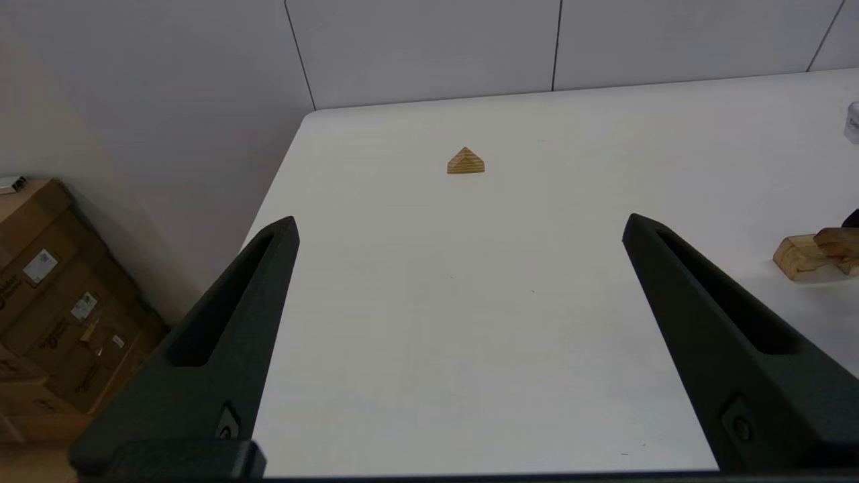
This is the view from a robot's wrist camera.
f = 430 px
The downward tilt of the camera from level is 43 deg.
